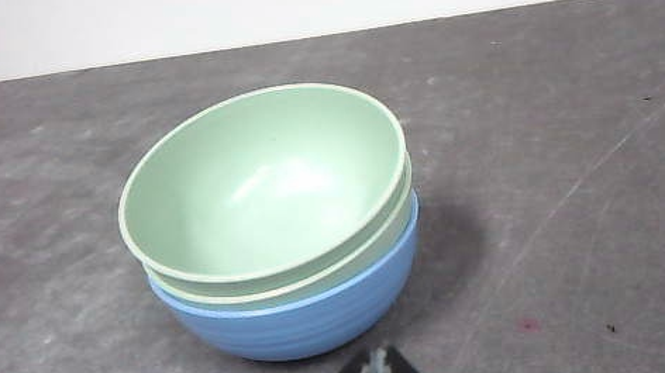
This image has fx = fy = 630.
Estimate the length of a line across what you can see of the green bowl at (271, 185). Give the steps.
Real span ~ 13.0 cm
Edges: (122, 236), (403, 143)
Apparent span = sqrt((403 - 122)**2 + (236 - 143)**2) = 296 px
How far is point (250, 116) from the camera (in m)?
0.35
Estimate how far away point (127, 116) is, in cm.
65.6
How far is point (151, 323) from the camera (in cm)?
36.3
